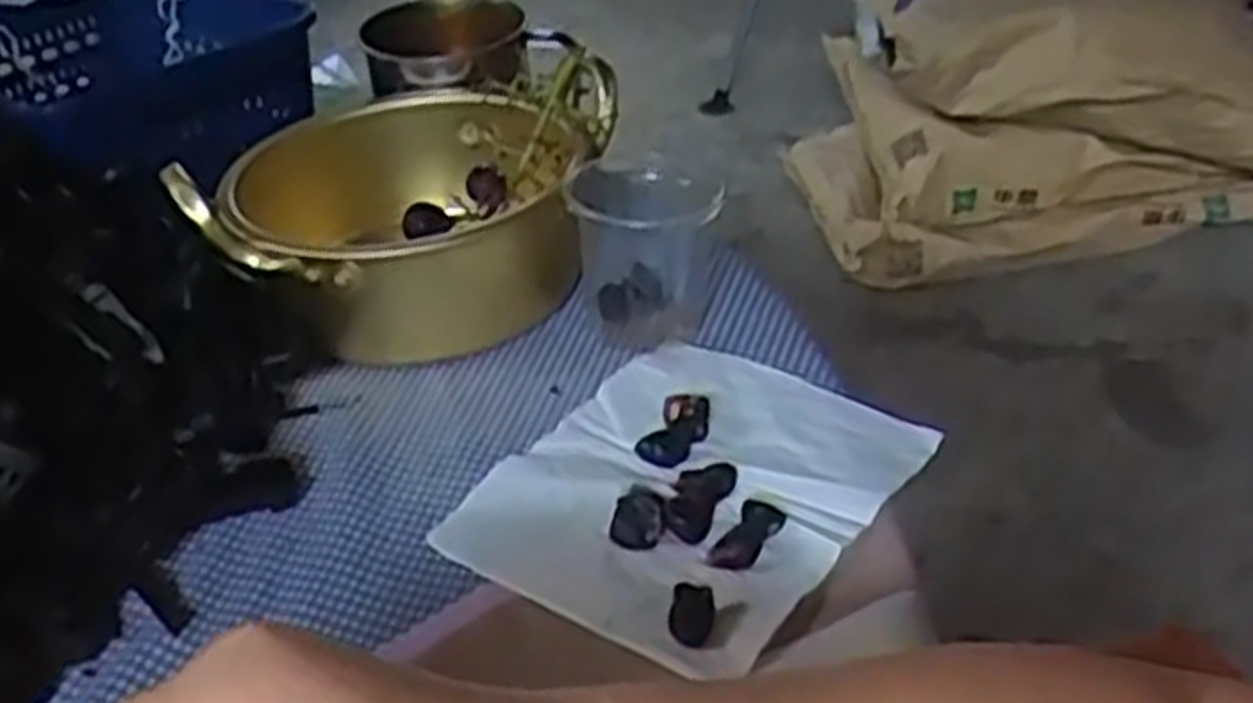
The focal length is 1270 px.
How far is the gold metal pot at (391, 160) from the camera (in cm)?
61.5
